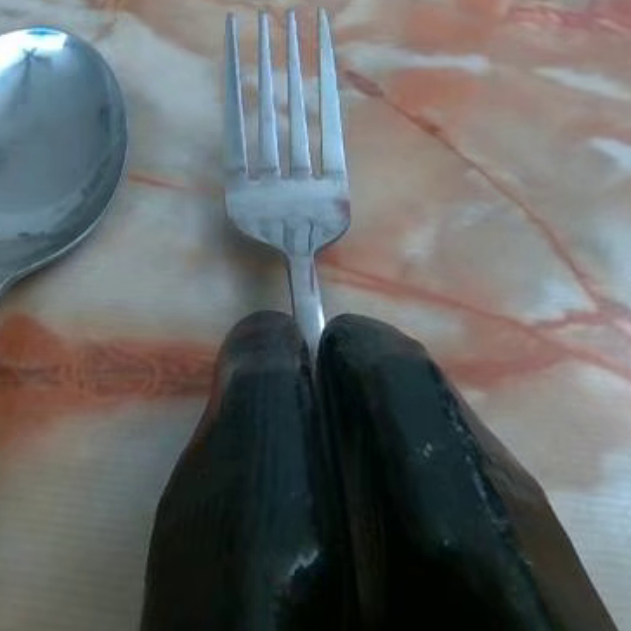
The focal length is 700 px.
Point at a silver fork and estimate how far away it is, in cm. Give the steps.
Location: (295, 210)
Edges: (225, 186), (346, 182)
Size in the image = sqrt((346 - 225)**2 + (186 - 182)**2) = 121 px
Physical size ~ 2.4 cm
Depth = focal length * physical size / size in the image = 700 * 2.4 / 121 = 13.9 cm
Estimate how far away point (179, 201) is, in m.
0.137
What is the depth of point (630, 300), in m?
0.124
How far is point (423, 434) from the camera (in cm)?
6.8
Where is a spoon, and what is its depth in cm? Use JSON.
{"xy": [25, 132], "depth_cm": 12.7}
